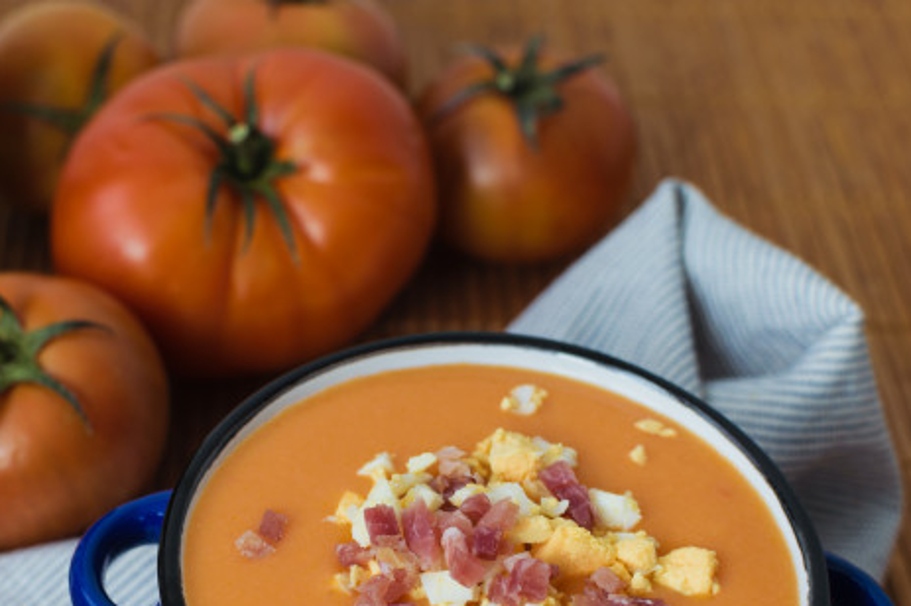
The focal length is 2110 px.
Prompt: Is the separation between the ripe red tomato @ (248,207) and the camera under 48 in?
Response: yep

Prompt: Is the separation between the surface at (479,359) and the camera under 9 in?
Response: nope

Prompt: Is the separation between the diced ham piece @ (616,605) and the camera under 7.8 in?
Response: nope

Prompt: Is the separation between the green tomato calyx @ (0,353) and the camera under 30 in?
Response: yep

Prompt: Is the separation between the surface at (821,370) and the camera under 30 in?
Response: yep

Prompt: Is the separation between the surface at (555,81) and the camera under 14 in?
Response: nope

